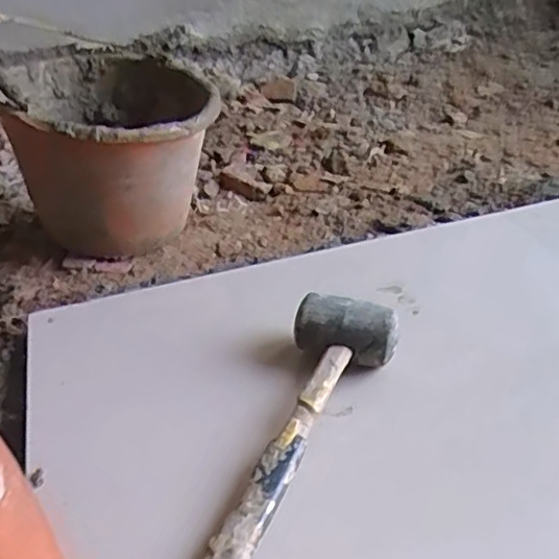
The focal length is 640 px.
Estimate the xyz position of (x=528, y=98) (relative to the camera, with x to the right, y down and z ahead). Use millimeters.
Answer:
(497, -361, 1269)

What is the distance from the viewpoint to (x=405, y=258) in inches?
29.83

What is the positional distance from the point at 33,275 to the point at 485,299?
546mm

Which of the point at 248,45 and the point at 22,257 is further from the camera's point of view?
the point at 248,45

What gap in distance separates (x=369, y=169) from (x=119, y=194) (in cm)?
43.1

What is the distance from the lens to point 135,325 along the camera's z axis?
27.89 inches

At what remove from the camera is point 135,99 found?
34.91 inches

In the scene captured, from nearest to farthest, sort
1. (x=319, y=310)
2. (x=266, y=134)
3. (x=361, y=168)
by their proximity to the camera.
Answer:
(x=319, y=310)
(x=361, y=168)
(x=266, y=134)

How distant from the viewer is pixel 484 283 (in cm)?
70.0

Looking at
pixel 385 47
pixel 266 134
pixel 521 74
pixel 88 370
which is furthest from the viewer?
pixel 385 47

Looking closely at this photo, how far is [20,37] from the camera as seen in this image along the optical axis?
1.272 m

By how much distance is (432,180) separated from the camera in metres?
1.000

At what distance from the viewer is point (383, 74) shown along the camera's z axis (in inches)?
54.75

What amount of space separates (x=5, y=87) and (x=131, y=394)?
0.369m

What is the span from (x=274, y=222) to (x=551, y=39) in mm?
1096

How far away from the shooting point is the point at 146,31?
1.466 m

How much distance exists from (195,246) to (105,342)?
21.4cm

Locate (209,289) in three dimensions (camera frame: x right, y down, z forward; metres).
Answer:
(-0.082, 0.012, 0.743)

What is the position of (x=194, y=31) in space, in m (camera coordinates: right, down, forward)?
(-0.198, -0.577, 1.486)

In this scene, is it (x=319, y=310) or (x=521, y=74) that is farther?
(x=521, y=74)

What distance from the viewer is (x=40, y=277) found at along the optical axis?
0.801 meters

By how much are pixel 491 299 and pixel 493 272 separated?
0.180ft
